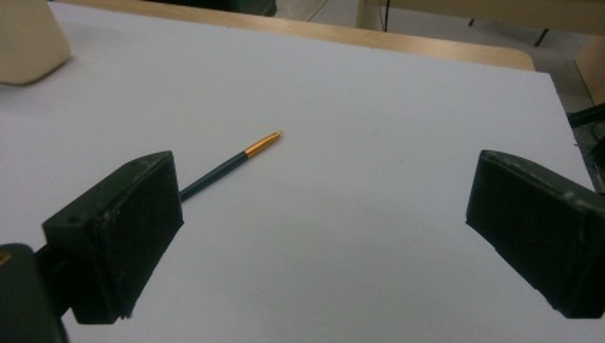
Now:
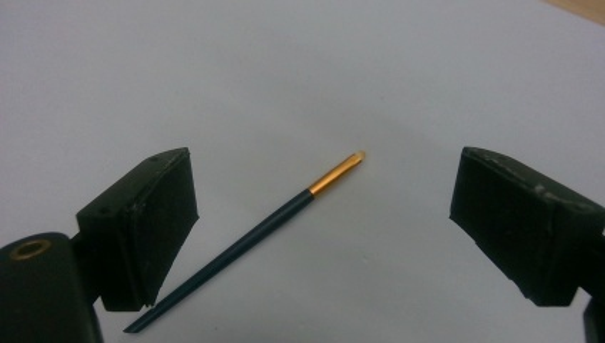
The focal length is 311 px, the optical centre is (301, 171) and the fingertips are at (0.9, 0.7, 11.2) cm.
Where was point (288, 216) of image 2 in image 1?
[228, 169]
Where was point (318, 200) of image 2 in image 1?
[252, 159]
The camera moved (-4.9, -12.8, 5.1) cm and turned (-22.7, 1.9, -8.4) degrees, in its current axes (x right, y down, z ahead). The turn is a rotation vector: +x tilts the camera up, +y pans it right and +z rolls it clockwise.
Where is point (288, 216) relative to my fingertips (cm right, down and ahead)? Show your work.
Same point in image 1: (228, 169)
Lens distortion: small
With the camera's turn undone = (228, 169) rotated by (22.7, -1.9, 8.4) degrees = (220, 25)
Disparity in y = 25 - 216 = -191 px
Pixels from centre = 25 - 171 = -146 px
Depth = (focal length * move down - pixels from centre * move ahead) / disparity = (311 * (-12.8) - (-146) * 5.1) / (-191) = (-3980.8 - (-744.6)) / (-191) = -3236.2 / (-191) = 16.9 cm
Right of the camera = (x - centre x) * depth / focal length = (288 - 301) * 16.9 / 311 = -0.7 cm
Down from the camera = (y - centre y) * depth / focal length = (216 - 171) * 16.9 / 311 = 2.4 cm
Offset = (right, down, depth) - fingertips = (-0.7, 2.4, 16.9) - (0.9, 0.7, 11.2) = (-1.6, 1.7, 5.7) cm
Would closing now pinch that exact spot? no
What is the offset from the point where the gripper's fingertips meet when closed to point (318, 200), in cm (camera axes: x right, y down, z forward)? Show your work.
Same point in image 1: (252, 159)
Lens distortion: small
With the camera's turn undone = (252, 159) rotated by (22.7, -1.9, 8.4) degrees = (248, 17)
Disparity in y = 17 - 200 = -183 px
Pixels from centre = 17 - 171 = -154 px
Depth = (focal length * move down - pixels from centre * move ahead) / disparity = (311 * (-12.8) - (-154) * 5.1) / (-183) = (-3980.8 - (-785.4)) / (-183) = -3195.4 / (-183) = 17.5 cm
Right of the camera = (x - centre x) * depth / focal length = (318 - 301) * 17.5 / 311 = 1.0 cm
Down from the camera = (y - centre y) * depth / focal length = (200 - 171) * 17.5 / 311 = 1.6 cm
Offset = (right, down, depth) - fingertips = (1.0, 1.6, 17.5) - (0.9, 0.7, 11.2) = (0.1, 0.9, 6.3) cm
Would closing now pinch that exact spot? no
